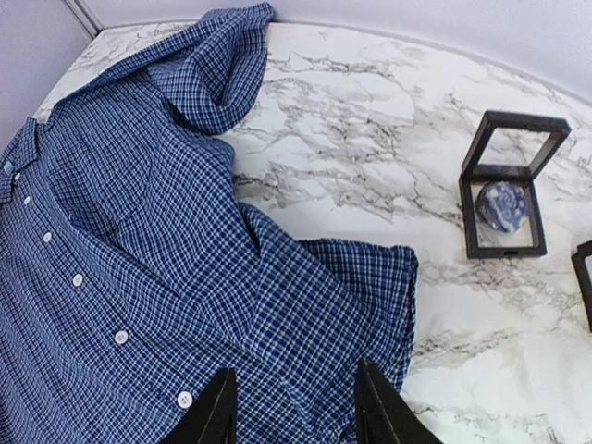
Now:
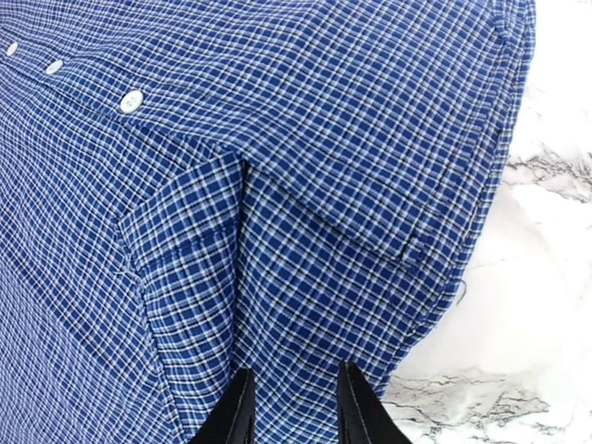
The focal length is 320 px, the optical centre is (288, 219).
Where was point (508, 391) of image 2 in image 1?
out of view
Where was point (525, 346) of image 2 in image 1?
out of view
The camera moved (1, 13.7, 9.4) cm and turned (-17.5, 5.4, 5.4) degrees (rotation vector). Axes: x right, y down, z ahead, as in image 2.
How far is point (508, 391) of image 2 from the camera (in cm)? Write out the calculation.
Same point in image 1: out of view, so can't triangulate
Depth ≈ 11.0 cm
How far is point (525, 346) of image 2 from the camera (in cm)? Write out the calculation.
Same point in image 1: out of view, so can't triangulate
Depth ≈ 11.1 cm
